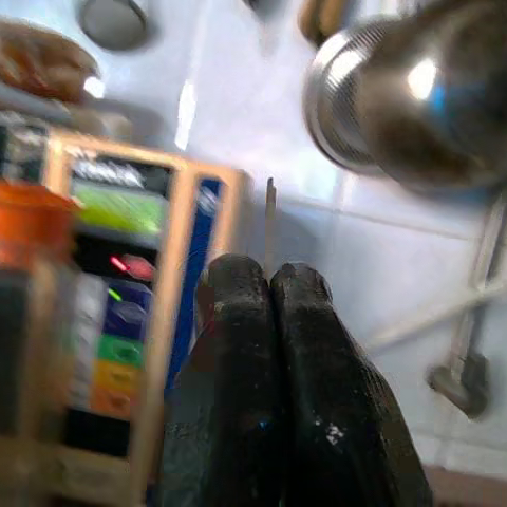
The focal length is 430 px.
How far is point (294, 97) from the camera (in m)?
0.49
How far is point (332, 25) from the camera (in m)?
0.47
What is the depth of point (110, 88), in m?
0.49
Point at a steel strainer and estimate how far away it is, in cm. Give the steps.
Location: (329, 105)
Endpoints: (339, 165), (353, 27)
Apparent size = sqrt((353 - 339)**2 + (165 - 27)**2) = 139 px
Actual size ~ 15.0 cm
Distance = focal length * actual size / apparent size = 430 * 15.0 / 139 = 46.4 cm
